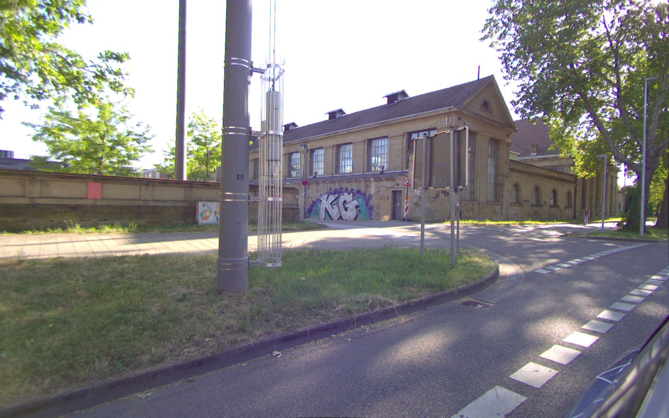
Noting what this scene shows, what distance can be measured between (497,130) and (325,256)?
26173 mm

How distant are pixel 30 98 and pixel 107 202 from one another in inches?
163

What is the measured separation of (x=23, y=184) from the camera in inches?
400

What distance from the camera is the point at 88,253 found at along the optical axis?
721cm

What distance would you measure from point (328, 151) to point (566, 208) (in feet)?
95.1

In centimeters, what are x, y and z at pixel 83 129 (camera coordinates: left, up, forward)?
(1267, 373, 1779)

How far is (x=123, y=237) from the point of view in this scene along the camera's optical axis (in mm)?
9548

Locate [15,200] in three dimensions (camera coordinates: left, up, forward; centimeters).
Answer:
(911, 14, 1000)

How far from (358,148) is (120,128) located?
1956cm

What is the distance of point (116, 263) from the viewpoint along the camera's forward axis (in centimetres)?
628

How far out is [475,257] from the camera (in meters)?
8.30

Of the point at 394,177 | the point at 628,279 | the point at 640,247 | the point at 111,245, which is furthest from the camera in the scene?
the point at 394,177

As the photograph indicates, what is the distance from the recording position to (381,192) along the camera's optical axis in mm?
24638

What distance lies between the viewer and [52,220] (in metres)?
10.5

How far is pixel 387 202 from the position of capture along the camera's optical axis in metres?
24.2

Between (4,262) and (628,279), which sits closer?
(4,262)

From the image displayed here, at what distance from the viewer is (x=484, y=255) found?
29.4 feet

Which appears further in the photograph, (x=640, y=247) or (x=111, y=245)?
(x=640, y=247)

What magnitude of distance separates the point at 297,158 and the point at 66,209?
30717 millimetres

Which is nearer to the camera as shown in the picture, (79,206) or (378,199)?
(79,206)

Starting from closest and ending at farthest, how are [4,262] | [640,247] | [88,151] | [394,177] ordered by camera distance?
[4,262], [640,247], [88,151], [394,177]

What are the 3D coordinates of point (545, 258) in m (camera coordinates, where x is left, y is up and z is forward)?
(-5.83, -1.40, 9.35)

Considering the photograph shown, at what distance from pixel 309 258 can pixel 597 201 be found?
5528 cm
